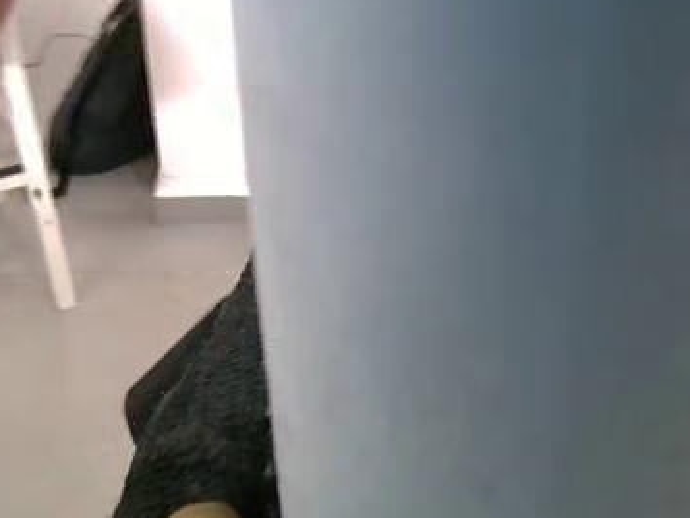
<question>Roughly how much farther back than the surface at (207, 474) is the surface at (33, 157)? Tell me briefly.</question>
<answer>Roughly 107.4 cm farther from the camera.</answer>
<question>What's the camera depth reading for the surface at (337, 87)? Tell me briefly.</question>
<answer>Depth: 4.9 cm.</answer>
<question>The surface at (207, 474) and the surface at (33, 157): distance? Answer in a sentence.</question>
<answer>They're about 117.0 cm apart.</answer>
<question>Is the surface at (180, 455) located more distant from the camera compared to the surface at (547, 201)? (Y/N)</question>
<answer>Y</answer>
<question>How far is the surface at (459, 486) to the surface at (337, 87)? Tell me briefly.</question>
<answer>approx 3.1 cm</answer>
<question>How distant is the surface at (474, 449) from the surface at (180, 455)? Tell me briefly.</question>
<answer>About 2.5 cm.</answer>
